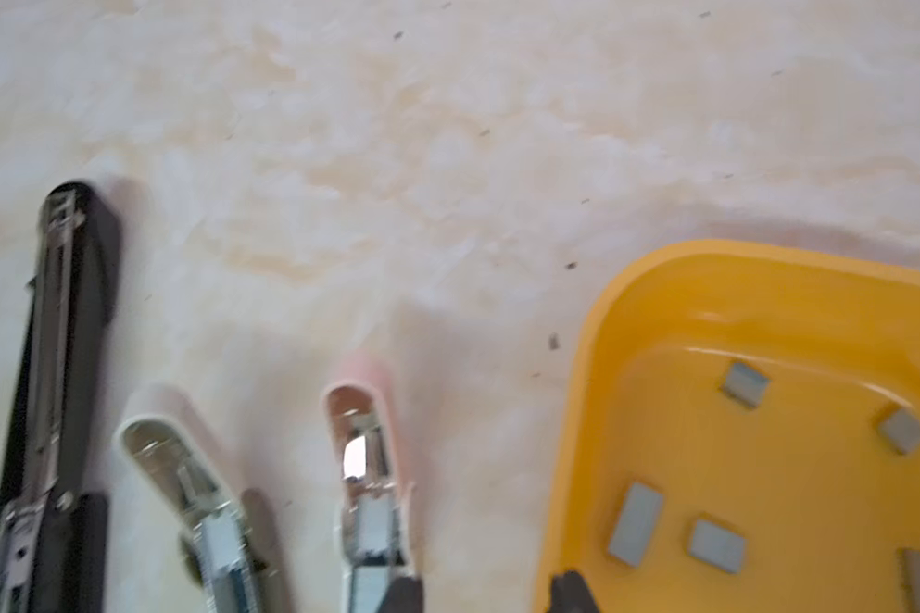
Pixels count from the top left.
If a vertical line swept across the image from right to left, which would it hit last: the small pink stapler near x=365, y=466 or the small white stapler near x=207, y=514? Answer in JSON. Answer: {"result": "the small white stapler"}
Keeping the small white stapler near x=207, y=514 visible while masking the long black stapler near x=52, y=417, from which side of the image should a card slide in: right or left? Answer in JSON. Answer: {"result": "left"}
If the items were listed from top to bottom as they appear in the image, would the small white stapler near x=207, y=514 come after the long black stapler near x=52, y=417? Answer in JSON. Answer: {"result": "yes"}
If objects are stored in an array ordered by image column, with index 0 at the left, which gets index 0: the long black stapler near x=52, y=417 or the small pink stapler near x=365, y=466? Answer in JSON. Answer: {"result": "the long black stapler"}
